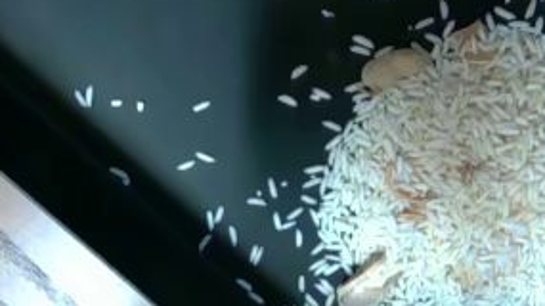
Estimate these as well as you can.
From the lens, point (x=31, y=4) is about 204 mm away.
As the crow flies, point (x=536, y=165) to point (x=373, y=87) is 61 mm.
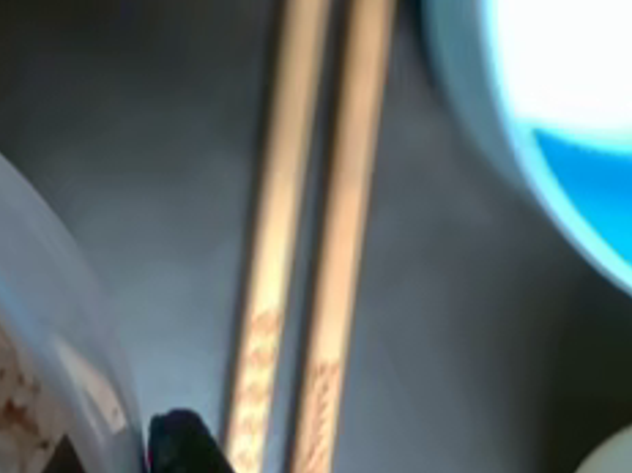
From the lens, point (x=414, y=348) is about 199 mm away.
As the crow flies, point (x=228, y=414) to point (x=47, y=75) is 79 mm.
